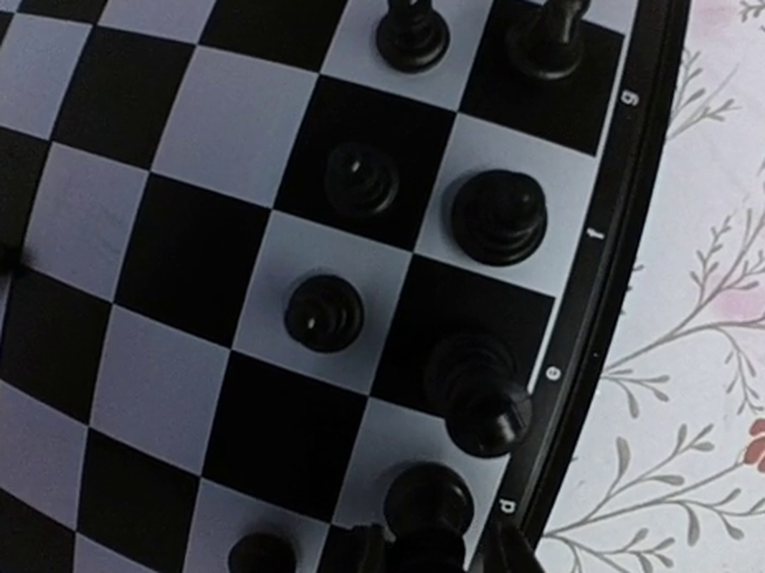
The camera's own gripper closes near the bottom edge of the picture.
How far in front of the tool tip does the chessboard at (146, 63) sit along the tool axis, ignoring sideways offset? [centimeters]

Around 6.3 centimeters forward.

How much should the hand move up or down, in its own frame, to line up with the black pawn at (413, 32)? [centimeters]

You'd move 8.3 centimeters up.

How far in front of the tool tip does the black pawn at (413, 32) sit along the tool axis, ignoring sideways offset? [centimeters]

Around 5.3 centimeters forward.

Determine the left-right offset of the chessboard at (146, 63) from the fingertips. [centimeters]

Roughly 6.9 centimeters to the left.

